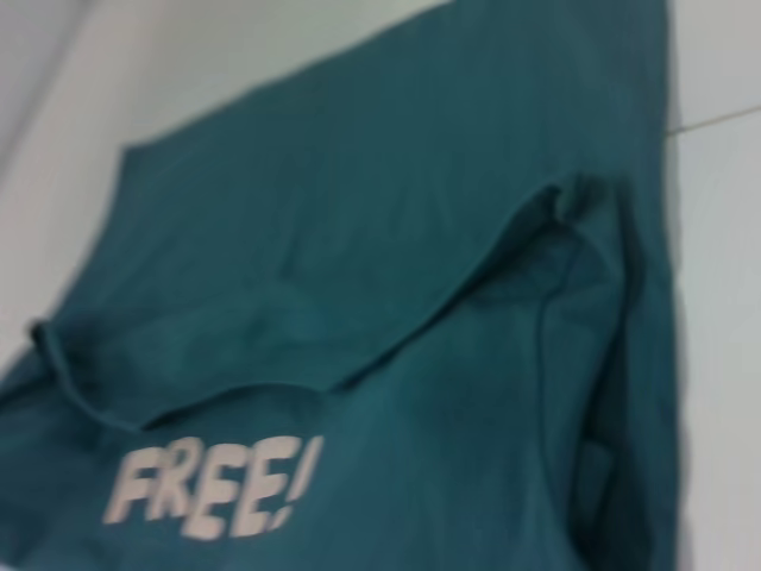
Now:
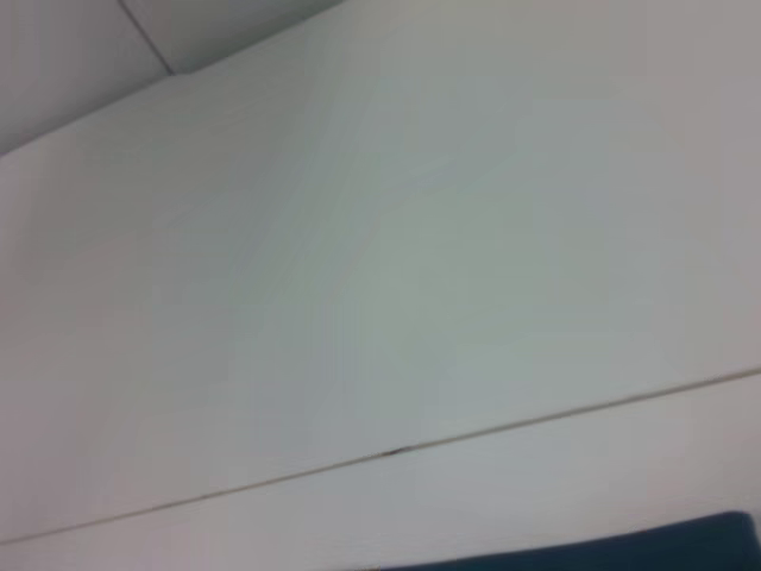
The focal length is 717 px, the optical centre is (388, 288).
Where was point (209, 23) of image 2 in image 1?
out of view
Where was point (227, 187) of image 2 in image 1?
out of view
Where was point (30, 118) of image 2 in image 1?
out of view
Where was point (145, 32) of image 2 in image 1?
out of view
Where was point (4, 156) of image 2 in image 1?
out of view
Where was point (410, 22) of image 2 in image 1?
out of view
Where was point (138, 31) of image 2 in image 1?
out of view
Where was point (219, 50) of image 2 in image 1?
out of view
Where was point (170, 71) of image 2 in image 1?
out of view
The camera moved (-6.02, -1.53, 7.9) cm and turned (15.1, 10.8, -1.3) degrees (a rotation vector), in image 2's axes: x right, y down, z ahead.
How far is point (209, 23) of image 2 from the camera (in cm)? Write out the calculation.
Match in image 1: out of view, so can't triangulate
Depth: about 86.1 cm
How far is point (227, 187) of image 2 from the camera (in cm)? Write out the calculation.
Match in image 1: out of view, so can't triangulate
Depth: about 63.4 cm
